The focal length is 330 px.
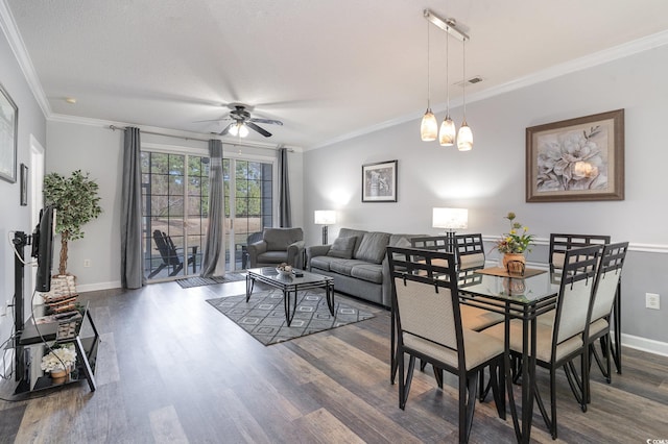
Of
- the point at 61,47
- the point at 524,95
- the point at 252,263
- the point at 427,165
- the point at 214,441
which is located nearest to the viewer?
the point at 214,441

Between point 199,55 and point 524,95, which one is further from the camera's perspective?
point 524,95

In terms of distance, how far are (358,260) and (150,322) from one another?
2.92 metres

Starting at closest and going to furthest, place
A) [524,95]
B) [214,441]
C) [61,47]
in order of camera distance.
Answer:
[214,441]
[61,47]
[524,95]

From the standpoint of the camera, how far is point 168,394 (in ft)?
7.52

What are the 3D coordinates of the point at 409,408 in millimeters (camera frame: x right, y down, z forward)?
(480, 1181, 2115)

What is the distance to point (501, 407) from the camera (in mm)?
2000

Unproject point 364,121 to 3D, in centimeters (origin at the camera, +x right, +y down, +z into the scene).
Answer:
(50, -163, 540)

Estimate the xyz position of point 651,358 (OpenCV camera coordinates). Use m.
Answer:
(2.67, 1.14, 2.80)

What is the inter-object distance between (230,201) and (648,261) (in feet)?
20.2

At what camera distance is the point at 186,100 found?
4297 mm

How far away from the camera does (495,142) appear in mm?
3982

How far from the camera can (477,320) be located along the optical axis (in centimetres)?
237

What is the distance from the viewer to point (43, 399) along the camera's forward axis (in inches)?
88.3

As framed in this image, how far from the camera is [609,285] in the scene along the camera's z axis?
7.13 feet

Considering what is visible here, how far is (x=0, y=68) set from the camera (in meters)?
2.49

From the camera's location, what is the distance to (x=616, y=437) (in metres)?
1.82

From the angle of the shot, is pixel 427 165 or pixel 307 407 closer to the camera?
pixel 307 407

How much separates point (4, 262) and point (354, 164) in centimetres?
480

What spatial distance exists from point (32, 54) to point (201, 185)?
3.38 metres

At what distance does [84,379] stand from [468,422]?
8.78ft

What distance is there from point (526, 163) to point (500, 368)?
254 cm

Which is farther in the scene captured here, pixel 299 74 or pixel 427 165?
pixel 427 165
